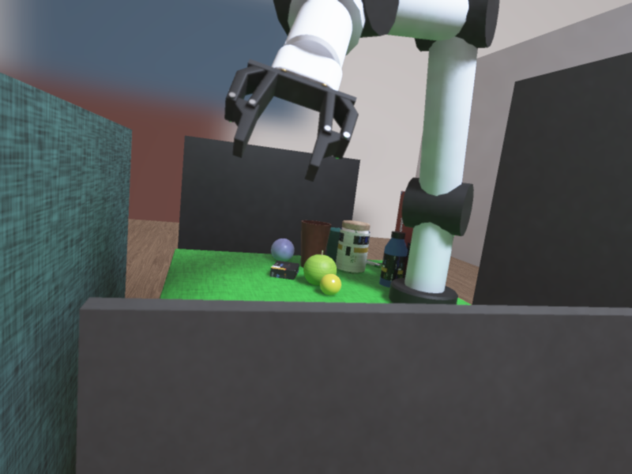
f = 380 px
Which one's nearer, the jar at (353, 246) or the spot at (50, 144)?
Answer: the spot at (50, 144)
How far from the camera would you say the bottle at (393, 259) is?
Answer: 817 millimetres
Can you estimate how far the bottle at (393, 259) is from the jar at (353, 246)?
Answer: 110 millimetres
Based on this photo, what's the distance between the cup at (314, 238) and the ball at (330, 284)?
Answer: 199 millimetres
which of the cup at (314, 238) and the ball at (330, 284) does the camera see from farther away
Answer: the cup
